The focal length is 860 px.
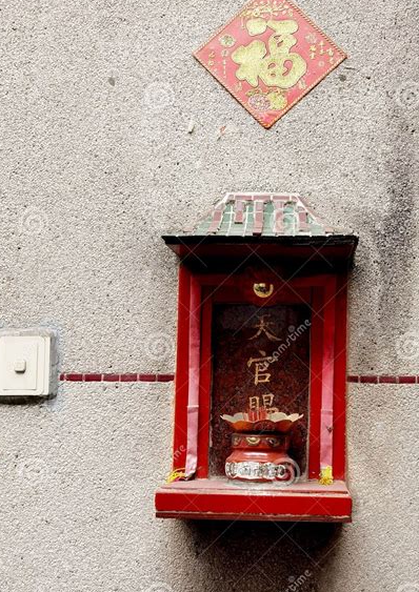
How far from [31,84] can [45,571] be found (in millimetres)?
1447

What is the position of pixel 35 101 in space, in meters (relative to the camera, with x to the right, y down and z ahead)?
(-0.53, -0.60, 2.63)

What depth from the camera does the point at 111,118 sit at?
8.52 feet

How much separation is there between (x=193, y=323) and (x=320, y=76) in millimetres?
834

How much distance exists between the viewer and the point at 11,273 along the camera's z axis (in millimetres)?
2571

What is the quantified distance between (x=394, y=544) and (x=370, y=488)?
0.16 metres

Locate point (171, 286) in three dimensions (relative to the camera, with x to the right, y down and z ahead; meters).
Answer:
(-0.11, -0.03, 2.51)

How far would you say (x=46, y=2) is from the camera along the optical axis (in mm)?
2660

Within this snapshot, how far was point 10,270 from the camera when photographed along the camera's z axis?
2573mm

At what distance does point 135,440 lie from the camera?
8.08 ft

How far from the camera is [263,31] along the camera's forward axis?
259 cm

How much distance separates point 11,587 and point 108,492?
388mm

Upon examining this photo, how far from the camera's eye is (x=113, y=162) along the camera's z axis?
258cm

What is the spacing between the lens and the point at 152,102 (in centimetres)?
260

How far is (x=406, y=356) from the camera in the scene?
2.43 meters

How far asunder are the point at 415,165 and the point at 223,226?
619 millimetres

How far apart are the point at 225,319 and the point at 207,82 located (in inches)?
28.4

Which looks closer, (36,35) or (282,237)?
(282,237)

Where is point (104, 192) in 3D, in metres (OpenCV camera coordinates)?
(-0.31, -0.31, 2.57)
